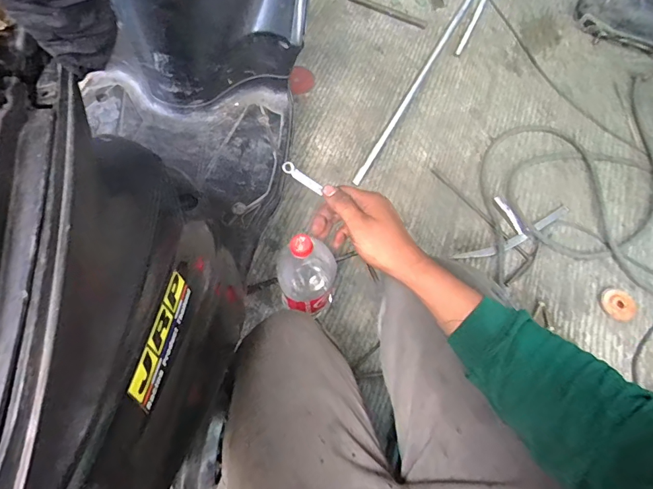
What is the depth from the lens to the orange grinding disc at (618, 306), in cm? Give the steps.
Opposite edges: (600, 306), (637, 306)
Physical size across the line of sight ≈ 7.7 cm
Apparent size = 637 − 600 = 37 px
Focal length ≈ 420 px
Depth = focal length × physical size / apparent size = 420 × 7.7 / 37 = 87.4 cm
